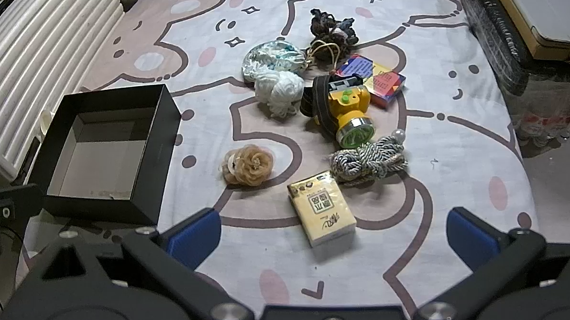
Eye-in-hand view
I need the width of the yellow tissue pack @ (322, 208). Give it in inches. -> Approx. 2.1 inches
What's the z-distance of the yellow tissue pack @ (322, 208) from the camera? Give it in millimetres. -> Approx. 381 millimetres
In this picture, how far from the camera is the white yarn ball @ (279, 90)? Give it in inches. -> Approx. 18.3 inches
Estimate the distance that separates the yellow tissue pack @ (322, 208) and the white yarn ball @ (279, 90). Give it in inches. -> Approx. 6.7 inches
